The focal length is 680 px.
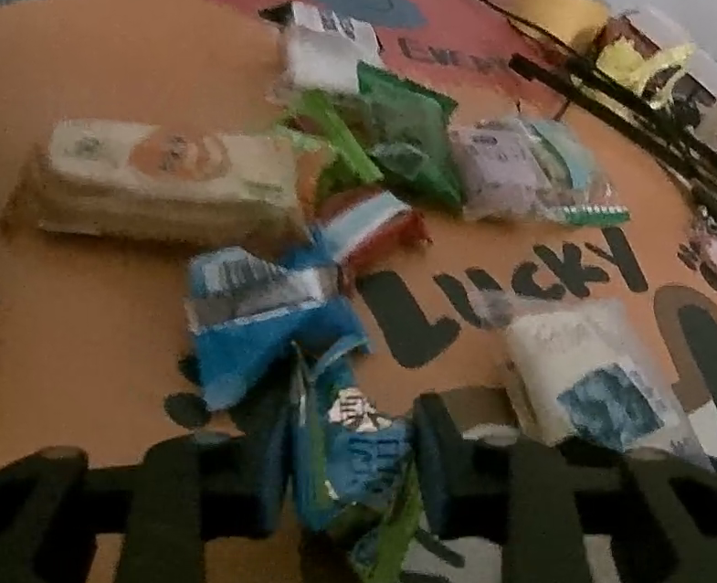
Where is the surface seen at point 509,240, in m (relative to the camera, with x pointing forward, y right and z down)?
(0.299, 0.067, -0.022)

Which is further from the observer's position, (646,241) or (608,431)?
(646,241)

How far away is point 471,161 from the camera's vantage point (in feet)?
0.959

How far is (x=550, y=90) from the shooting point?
1.495ft

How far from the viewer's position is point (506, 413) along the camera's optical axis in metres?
0.225

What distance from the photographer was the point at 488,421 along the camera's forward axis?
0.725ft

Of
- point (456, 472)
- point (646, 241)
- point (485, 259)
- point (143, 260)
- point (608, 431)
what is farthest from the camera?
point (646, 241)

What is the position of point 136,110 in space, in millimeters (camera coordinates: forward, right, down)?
(269, -94, -76)

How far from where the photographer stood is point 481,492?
99 millimetres

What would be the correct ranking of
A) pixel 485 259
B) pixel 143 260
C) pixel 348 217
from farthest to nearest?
1. pixel 485 259
2. pixel 348 217
3. pixel 143 260

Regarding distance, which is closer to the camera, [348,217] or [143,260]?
[143,260]

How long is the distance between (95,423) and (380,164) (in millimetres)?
159

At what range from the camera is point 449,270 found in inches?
10.60

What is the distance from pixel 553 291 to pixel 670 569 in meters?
0.225

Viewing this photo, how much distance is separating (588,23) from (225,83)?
34.4 cm

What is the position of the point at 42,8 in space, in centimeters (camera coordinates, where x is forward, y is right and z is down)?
(29.9, -16.2, -14.2)

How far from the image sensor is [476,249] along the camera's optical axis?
11.22 inches

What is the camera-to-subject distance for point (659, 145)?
428 mm

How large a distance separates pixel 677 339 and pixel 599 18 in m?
0.330

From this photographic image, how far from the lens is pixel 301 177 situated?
21.1 centimetres

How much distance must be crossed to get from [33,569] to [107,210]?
149 millimetres

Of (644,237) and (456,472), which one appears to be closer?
(456,472)

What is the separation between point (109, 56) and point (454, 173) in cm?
16.9
